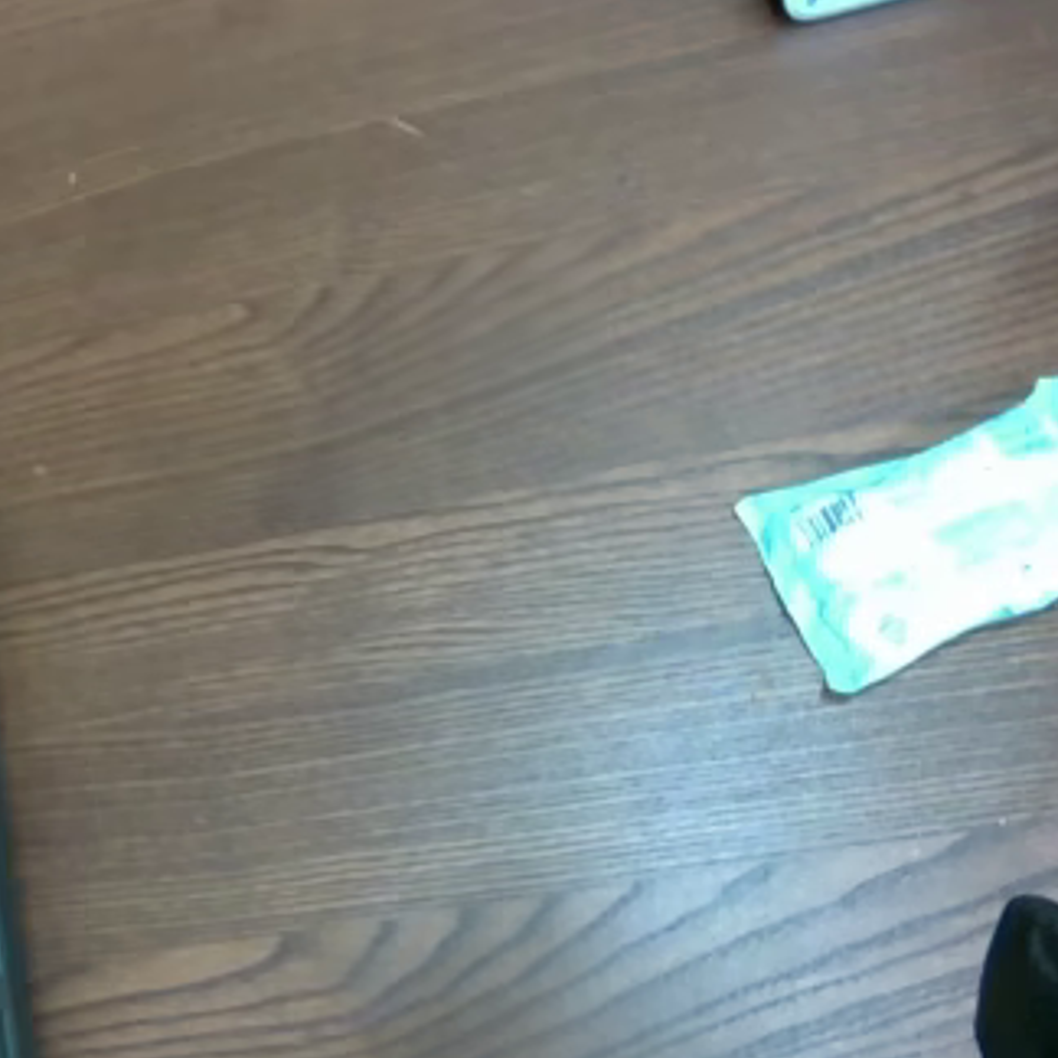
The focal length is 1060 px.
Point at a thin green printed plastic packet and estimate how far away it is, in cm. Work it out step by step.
Location: (945, 540)
Edge pixels: (931, 450), (1000, 619)
Apparent span = sqrt((1000 - 931)^2 + (619 - 450)^2) = 183 px
Real span: about 7.1 cm
Distance = focal length * real span / apparent span = 1060 * 7.1 / 183 = 41.1 cm
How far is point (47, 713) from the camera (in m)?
0.447
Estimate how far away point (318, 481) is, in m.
0.463
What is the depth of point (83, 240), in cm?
52.6
